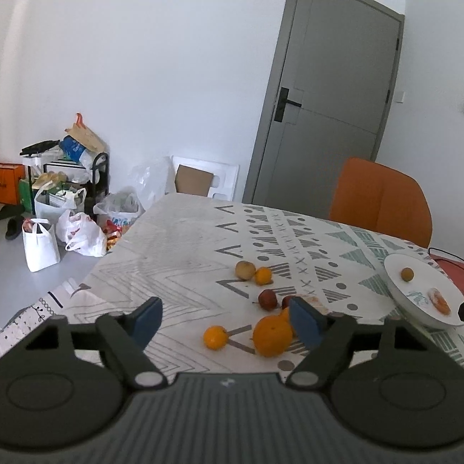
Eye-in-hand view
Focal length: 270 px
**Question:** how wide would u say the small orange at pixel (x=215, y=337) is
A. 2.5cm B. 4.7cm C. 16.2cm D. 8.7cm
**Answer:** A. 2.5cm

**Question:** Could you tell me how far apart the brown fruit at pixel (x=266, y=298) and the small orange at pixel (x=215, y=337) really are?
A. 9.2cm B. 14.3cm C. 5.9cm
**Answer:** A. 9.2cm

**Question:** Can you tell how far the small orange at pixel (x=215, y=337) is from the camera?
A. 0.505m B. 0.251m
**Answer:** B. 0.251m

